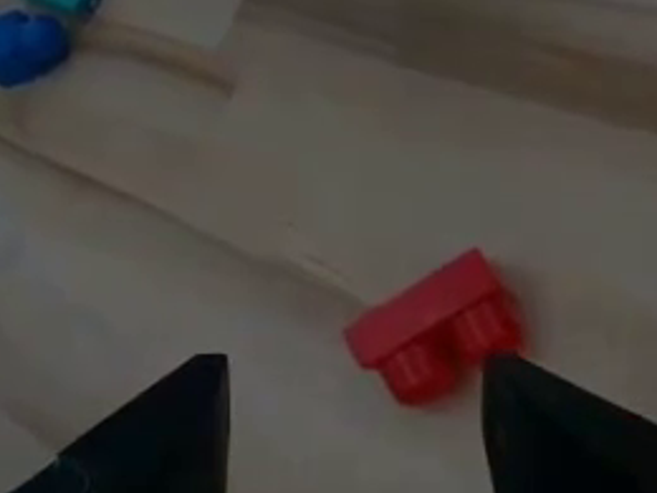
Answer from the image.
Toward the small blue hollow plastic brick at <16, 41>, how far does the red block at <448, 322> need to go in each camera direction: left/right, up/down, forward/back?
22.7 centimetres to the left, 15.4 centimetres up and 19.0 centimetres forward
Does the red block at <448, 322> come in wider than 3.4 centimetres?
yes
